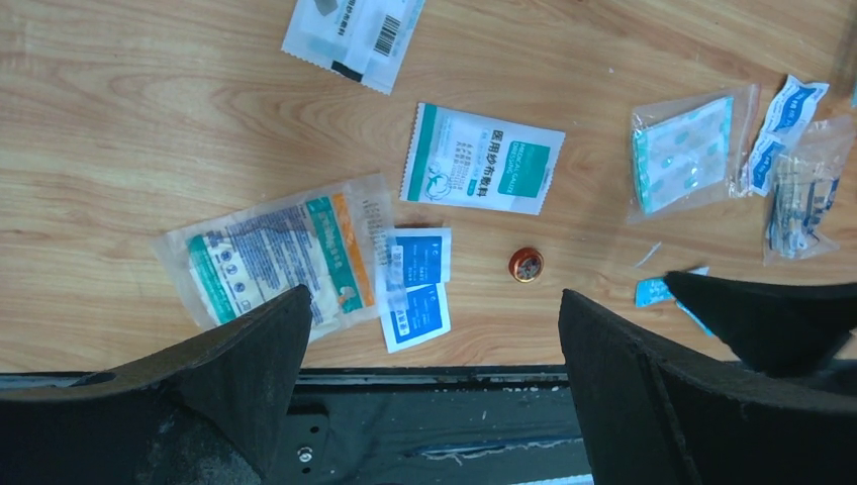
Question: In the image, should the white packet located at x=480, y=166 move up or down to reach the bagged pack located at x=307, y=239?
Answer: Down

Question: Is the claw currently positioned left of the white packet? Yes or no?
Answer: Yes

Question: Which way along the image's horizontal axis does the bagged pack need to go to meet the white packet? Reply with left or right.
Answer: Right

